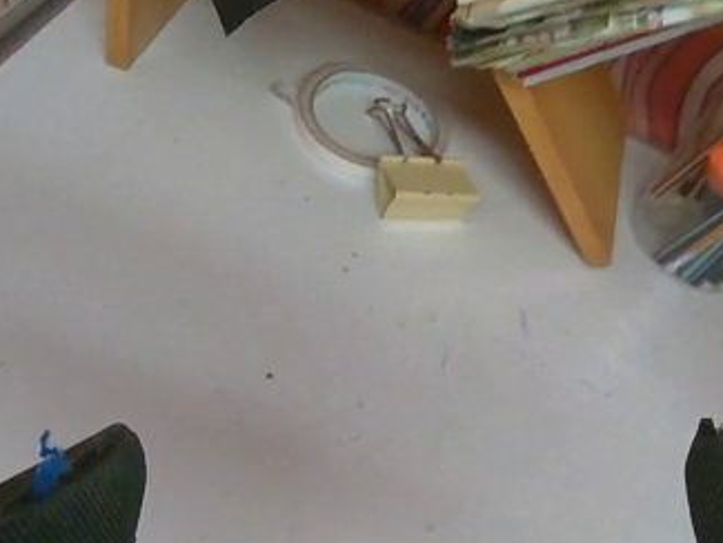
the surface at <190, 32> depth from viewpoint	54 cm.
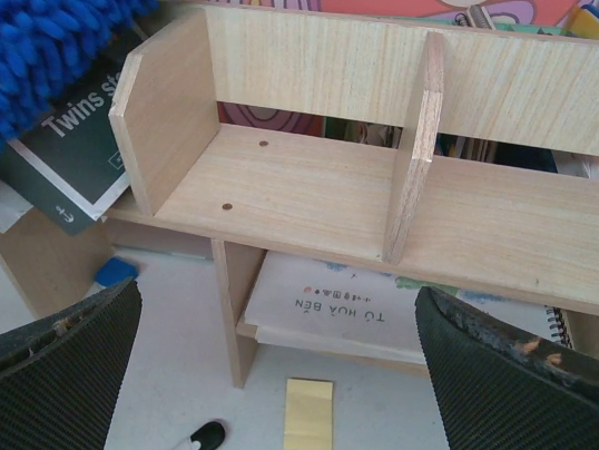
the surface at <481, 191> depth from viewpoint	37 cm.
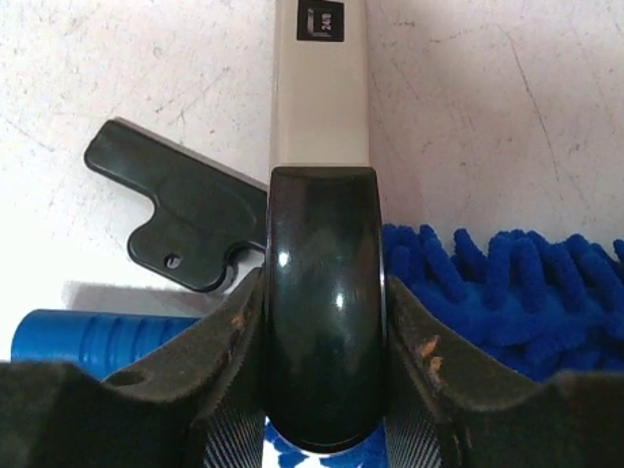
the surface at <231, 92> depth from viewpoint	20 cm.
